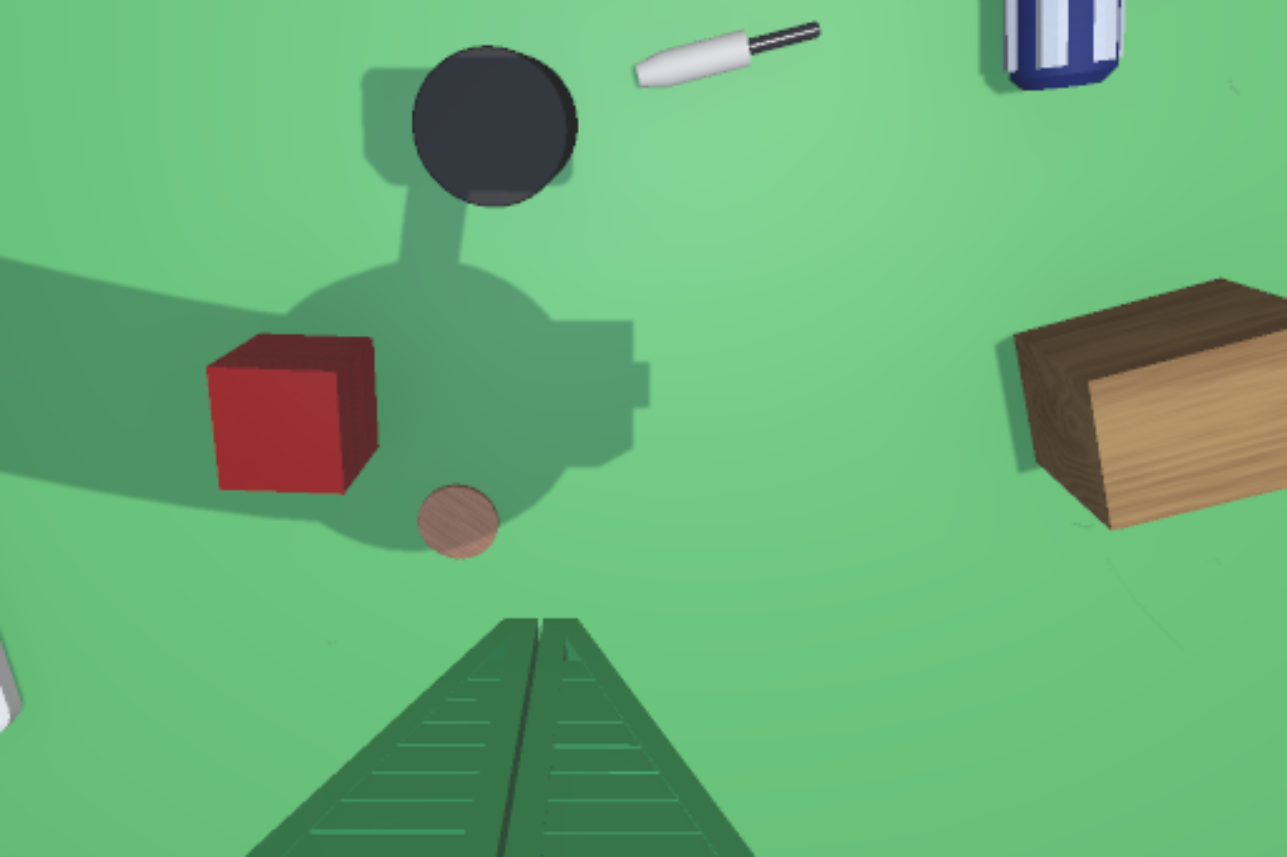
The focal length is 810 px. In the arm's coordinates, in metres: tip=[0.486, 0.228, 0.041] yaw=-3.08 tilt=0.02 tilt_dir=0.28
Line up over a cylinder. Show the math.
Cylinder: at (493, 126)
Where the gripper would land: (594, 333)
Offset right in the image ≈ -0.021 m
Offset up in the image ≈ 0.056 m
Image right, in the arm's axes = (cos(yaw), sin(yaw)) = (cos(-3.08), sin(-3.08)) = (-0.998, -0.062)
Image up, in the arm's axes = (-sin(yaw), cos(yaw)) = (0.062, -0.998)
Move = offset right * image right + offset up * image up = -0.021 * (-0.998, -0.062) + 0.056 * (0.062, -0.998) = (0.024, -0.055) m
Goal = tip + move = (0.486, 0.228) + (0.024, -0.055) = (0.510, 0.173) m
Length of the move = sqrt(0.024^2 + (-0.055)^2) = 0.060 m
Already lined up (within 0.02 m)? 0.060 >= 0.02, so no
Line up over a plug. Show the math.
Plug: at (715, 56)
Where the gripper would land: (594, 333)
Offset right in the image ≈ 0.030 m
Offset up in the image ≈ 0.072 m
Image right, in the arm's axes = (cos(yaw), sin(yaw)) = (cos(-3.08), sin(-3.08)) = (-0.998, -0.062)
Image up, in the arm's axes = (-sin(yaw), cos(yaw)) = (0.062, -0.998)
Move = offset right * image right + offset up * image up = 0.030 * (-0.998, -0.062) + 0.072 * (0.062, -0.998) = (-0.025, -0.074) m
Goal = tip + move = (0.486, 0.228) + (-0.025, -0.074) = (0.461, 0.154) m
Length of the move = sqrt((-0.025)^2 + (-0.074)^2) = 0.078 m
Already lined up (within 0.02 m)? 0.078 >= 0.02, so no
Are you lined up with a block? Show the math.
Block: at (295, 413)
Where the gripper would land: (594, 333)
Offset right in the image ≈ -0.073 m
Offset up in the image ≈ -0.013 m
Image right, in the arm's axes = (cos(yaw), sin(yaw)) = (cos(-3.08), sin(-3.08)) = (-0.998, -0.062)
Image up, in the arm's axes = (-sin(yaw), cos(yaw)) = (0.062, -0.998)
Move = offset right * image right + offset up * image up = -0.073 * (-0.998, -0.062) + (-0.013) * (0.062, -0.998) = (0.072, 0.017) m
Goal = tip + move = (0.486, 0.228) + (0.072, 0.017) = (0.558, 0.245) m
Length of the move = sqrt(0.072^2 + 0.017^2) = 0.074 m
Lined up (within 0.02 m)? 0.074 >= 0.02, so no
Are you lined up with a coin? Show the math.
Coin: at (458, 521)
Where the gripper would land: (594, 333)
Offset right in the image ≈ -0.041 m
Offset up in the image ≈ -0.058 m
Image right, in the arm's axes = (cos(yaw), sin(yaw)) = (cos(-3.08), sin(-3.08)) = (-0.998, -0.062)
Image up, in the arm's axes = (-sin(yaw), cos(yaw)) = (0.062, -0.998)
Move = offset right * image right + offset up * image up = -0.041 * (-0.998, -0.062) + (-0.058) * (0.062, -0.998) = (0.037, 0.060) m
Goal = tip + move = (0.486, 0.228) + (0.037, 0.060) = (0.523, 0.288) m
Length of the move = sqrt(0.037^2 + 0.060^2) = 0.070 m
Lined up (within 0.02 m)? 0.070 >= 0.02, so no
